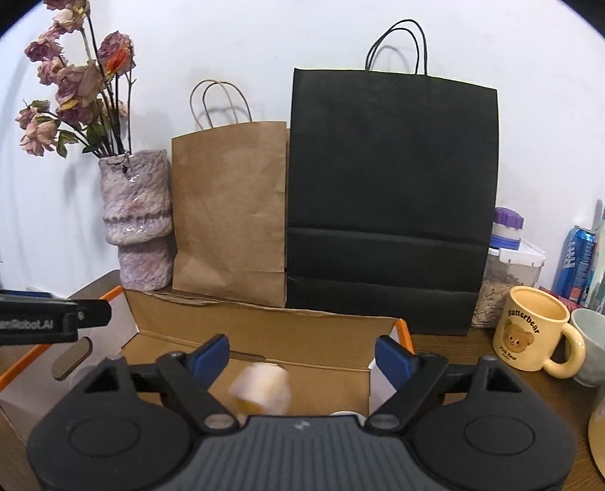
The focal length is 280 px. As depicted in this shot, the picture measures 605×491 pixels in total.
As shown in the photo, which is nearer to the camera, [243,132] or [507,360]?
[507,360]

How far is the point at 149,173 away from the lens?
369 mm

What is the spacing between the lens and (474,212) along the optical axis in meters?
0.279

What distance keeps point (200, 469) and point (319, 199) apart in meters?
0.305

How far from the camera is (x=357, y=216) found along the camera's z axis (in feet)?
1.037

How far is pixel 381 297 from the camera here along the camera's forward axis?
34.1 centimetres

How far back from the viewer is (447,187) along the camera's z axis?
279 mm

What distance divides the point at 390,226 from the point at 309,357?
173mm

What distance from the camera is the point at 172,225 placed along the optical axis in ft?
1.449

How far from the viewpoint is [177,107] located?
404 mm

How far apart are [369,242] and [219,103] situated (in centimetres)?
33.7

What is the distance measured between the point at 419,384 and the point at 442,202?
272 mm

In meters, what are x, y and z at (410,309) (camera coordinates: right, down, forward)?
(0.136, 0.046, 0.338)

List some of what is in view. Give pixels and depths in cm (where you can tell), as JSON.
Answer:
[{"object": "yellow Butterbear mug", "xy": [533, 332], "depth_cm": 23.7}, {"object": "purple lid", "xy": [508, 218], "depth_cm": 28.3}, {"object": "blue can", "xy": [577, 260]}, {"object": "pale cup", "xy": [591, 344]}]

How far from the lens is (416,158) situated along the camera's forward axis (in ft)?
0.908

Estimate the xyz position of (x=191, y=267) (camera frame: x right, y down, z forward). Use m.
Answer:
(-0.184, -0.008, 0.438)

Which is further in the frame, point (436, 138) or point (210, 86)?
point (210, 86)

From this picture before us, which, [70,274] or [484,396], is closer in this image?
[484,396]
